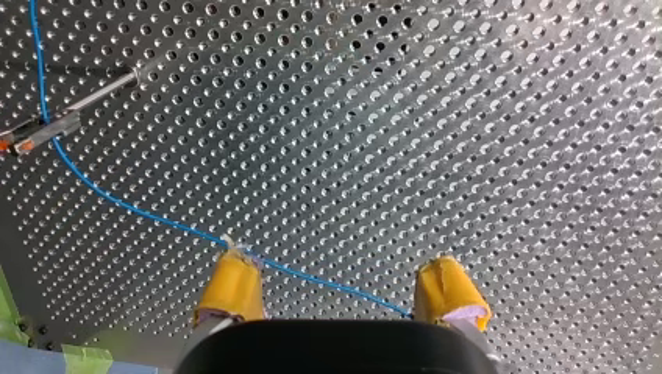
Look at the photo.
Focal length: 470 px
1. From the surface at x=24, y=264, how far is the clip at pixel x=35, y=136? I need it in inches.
13.4in
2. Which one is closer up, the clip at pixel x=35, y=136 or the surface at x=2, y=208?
the clip at pixel x=35, y=136
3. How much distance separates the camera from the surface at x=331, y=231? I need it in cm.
46.9cm
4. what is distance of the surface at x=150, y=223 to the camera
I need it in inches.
19.6in
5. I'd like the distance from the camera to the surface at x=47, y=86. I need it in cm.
43.8cm
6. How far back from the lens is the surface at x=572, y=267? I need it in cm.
44.8cm
